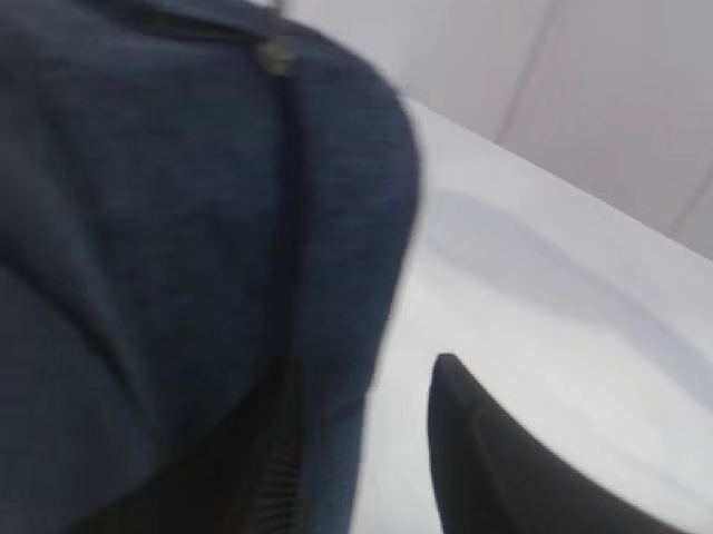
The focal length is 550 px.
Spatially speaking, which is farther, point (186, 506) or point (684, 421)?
point (684, 421)

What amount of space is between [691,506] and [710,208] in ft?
1.29

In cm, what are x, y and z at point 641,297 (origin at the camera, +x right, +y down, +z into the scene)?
(23.7, 4.0, 46.1)

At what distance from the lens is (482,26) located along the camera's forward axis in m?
0.70

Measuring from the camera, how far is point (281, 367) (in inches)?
4.21

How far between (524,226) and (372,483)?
33.1 cm

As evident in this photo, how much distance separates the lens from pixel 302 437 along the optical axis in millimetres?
110

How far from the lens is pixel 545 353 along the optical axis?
35.1 cm

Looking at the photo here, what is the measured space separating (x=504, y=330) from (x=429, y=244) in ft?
0.30

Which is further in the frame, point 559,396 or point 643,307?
point 643,307

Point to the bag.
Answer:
(145, 223)

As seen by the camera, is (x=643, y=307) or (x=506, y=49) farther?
(x=506, y=49)

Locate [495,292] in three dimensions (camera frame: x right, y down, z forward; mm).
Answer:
(99, 31, 391)

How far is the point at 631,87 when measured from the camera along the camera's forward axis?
61.3cm

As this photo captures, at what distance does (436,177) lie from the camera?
0.53m

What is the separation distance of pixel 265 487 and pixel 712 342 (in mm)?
466

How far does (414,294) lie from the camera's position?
14.04 inches

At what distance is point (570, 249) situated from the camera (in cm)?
49.4
